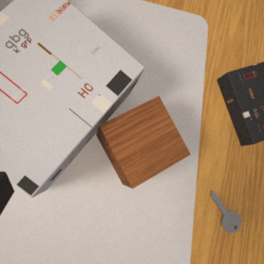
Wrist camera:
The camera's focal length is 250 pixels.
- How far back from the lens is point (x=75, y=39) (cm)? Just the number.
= 19.0
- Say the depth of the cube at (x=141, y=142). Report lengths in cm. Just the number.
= 20.1
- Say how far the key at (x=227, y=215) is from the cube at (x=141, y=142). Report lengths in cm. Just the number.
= 13.9
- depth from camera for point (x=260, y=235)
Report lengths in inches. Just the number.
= 10.6
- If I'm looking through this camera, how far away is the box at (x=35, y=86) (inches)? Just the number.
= 7.1
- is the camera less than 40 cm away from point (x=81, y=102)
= yes
